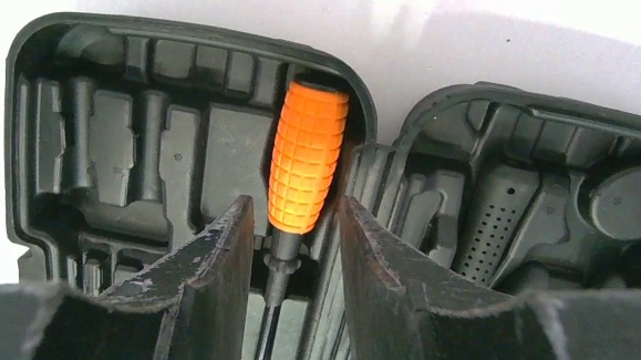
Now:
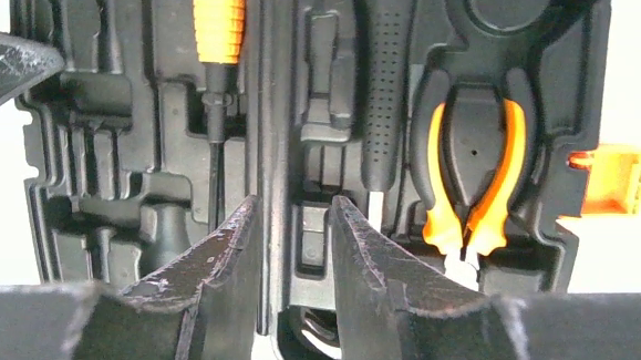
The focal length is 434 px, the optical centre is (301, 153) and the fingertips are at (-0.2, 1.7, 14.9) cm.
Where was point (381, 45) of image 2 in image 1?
[486, 237]
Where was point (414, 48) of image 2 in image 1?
[519, 240]
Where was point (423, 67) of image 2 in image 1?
[522, 258]
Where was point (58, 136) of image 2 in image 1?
[64, 264]
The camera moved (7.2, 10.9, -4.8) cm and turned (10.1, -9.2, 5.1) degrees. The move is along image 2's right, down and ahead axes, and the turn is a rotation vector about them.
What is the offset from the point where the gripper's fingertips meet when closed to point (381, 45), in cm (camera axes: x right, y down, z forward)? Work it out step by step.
In image 1: (486, 237)
Lens distortion: small
Corrected for the turn = (486, 237) rotated by (-10.1, 9.2, -5.1) degrees = (600, 309)
Disparity in y = 309 − 45 = 264 px
Pixels from centre = 309 − 153 = 156 px
Depth = (focal length × move down − pixels from centre × move ahead) ÷ disparity = (434 × 10.9 − 156 × (-4.8)) ÷ 264 = (4730.6 − (-748.8)) ÷ 264 = 5479.4 ÷ 264 = 20.8 cm
Right of the camera = (x − centre x) × depth ÷ focal length = (381 − 301) × 20.8 ÷ 434 = 3.8 cm
Down from the camera = (y − centre y) × depth ÷ focal length = (45 − 153) × 20.8 ÷ 434 = -5.2 cm
From the fingertips = (right, down, depth) − fingertips = (3.8, -5.2, 20.8) − (-0.2, 1.7, 14.9) = (4.0, -6.9, 5.9) cm
Between the fingers? no
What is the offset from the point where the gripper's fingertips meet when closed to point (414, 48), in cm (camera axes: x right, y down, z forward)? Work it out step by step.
In image 1: (519, 240)
Lens distortion: small
Corrected for the turn = (519, 240) rotated by (-10.1, 9.2, -5.1) degrees = (642, 311)
Disparity in y = 311 − 48 = 263 px
Pixels from centre = 311 − 153 = 158 px
Depth = (focal length × move down − pixels from centre × move ahead) ÷ disparity = (434 × 10.9 − 158 × (-4.8)) ÷ 263 = (4730.6 − (-758.4)) ÷ 263 = 5489 ÷ 263 = 20.9 cm
Right of the camera = (x − centre x) × depth ÷ focal length = (414 − 301) × 20.9 ÷ 434 = 5.4 cm
Down from the camera = (y − centre y) × depth ÷ focal length = (48 − 153) × 20.9 ÷ 434 = -5.1 cm
From the fingertips = (right, down, depth) − fingertips = (5.4, -5.1, 20.9) − (-0.2, 1.7, 14.9) = (5.6, -6.8, 6.0) cm
Between the fingers? no
